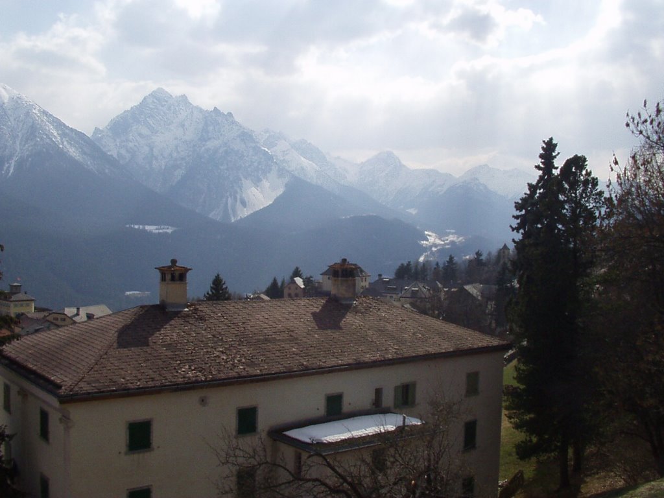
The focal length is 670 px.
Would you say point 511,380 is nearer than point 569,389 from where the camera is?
No

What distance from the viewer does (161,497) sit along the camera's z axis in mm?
18578

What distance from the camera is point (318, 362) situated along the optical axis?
2162 cm

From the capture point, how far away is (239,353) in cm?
2097

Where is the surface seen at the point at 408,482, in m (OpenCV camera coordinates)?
(1.35, 4.12, 11.77)

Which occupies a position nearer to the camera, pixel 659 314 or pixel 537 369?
pixel 659 314

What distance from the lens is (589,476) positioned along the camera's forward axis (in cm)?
2673

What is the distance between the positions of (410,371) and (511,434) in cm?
1570

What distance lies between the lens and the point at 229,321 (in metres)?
23.0

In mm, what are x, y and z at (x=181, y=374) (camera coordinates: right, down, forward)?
(-4295, 3590, 19031)

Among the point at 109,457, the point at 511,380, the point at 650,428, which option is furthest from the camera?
the point at 511,380

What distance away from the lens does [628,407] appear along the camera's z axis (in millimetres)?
20594

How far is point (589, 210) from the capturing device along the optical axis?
2698cm

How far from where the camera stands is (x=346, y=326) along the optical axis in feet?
82.5

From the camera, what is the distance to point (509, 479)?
29.0m

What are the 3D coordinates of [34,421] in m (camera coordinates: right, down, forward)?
(-9.10, 5.26, 20.31)

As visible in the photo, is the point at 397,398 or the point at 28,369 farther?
the point at 397,398

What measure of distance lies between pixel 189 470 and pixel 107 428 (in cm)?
277

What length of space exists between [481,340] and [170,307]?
1247cm

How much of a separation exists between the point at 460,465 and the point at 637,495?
3687 millimetres

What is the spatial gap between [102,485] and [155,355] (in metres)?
3.82

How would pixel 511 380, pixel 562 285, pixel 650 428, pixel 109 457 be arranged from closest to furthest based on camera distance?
pixel 109 457 → pixel 650 428 → pixel 562 285 → pixel 511 380

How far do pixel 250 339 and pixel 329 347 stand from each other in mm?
2771
